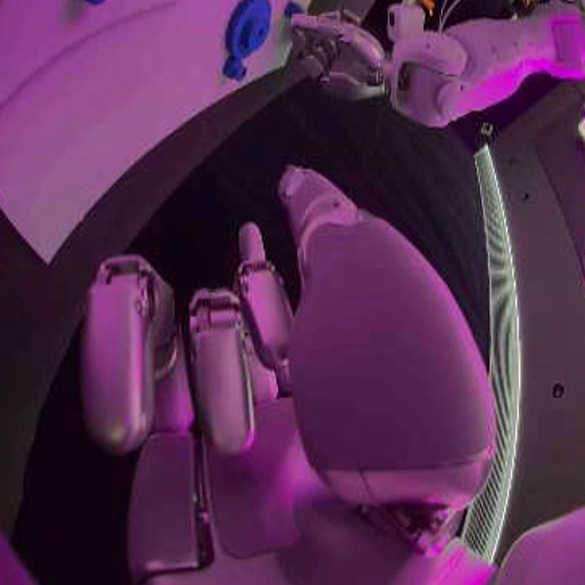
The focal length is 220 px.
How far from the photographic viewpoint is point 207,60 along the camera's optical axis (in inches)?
6.15

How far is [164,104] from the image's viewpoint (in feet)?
0.497

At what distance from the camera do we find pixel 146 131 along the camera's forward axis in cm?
15.5

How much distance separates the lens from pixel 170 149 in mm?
216

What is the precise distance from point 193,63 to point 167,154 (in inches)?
3.83

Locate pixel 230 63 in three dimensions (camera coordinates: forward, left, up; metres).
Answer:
(0.179, 0.073, 0.195)

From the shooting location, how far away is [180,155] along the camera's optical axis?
0.243 meters

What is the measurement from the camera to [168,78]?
13.4 cm

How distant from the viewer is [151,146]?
0.174m

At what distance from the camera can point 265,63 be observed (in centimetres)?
25.0

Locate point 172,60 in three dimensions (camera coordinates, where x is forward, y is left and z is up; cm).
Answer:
(12.2, 10.3, 14.8)

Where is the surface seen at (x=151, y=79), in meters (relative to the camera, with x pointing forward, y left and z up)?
(0.118, 0.116, 0.129)

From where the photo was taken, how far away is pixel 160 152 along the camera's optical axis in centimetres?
20.1
